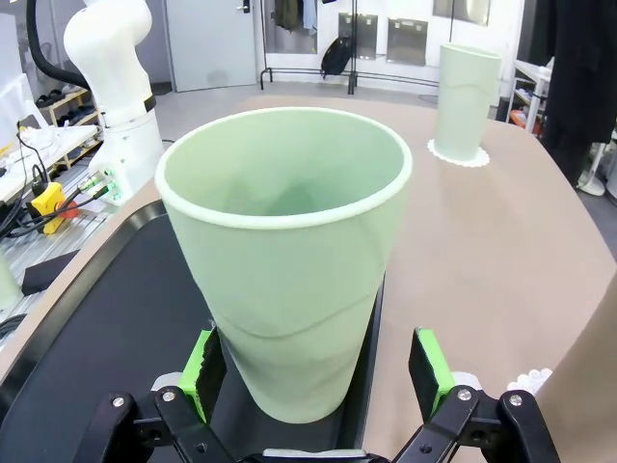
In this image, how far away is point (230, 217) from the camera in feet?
0.275

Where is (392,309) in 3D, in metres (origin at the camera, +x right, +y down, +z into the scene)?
(0.063, 0.050, 0.261)

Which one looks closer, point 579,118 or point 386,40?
point 579,118

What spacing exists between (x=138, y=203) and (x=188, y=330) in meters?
0.209

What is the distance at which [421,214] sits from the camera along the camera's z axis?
0.355 metres

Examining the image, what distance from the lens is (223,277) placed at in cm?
9.8

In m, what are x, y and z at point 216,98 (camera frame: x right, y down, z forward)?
(-1.014, -1.563, 3.458)

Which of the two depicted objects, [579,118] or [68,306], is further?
[579,118]

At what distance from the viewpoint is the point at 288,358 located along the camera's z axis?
129mm

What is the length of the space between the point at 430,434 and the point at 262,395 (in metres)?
0.116

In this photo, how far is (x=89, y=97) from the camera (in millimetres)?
2493

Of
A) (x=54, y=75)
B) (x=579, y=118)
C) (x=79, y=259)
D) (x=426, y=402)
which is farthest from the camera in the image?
(x=579, y=118)

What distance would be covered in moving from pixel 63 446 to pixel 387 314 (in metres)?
0.256

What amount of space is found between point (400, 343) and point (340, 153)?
0.496 feet

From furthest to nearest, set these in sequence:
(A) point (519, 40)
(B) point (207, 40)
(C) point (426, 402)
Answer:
(B) point (207, 40), (A) point (519, 40), (C) point (426, 402)

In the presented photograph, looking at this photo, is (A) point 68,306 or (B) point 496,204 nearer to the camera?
(A) point 68,306

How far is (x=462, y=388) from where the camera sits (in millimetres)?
92

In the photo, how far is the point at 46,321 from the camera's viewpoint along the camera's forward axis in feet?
0.758

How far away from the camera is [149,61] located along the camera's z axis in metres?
3.933

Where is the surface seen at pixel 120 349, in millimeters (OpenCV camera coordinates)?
(-142, 79, 228)

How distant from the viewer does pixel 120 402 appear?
0.084 meters

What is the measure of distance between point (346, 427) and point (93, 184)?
64.6cm

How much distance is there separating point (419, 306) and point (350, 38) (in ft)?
11.902
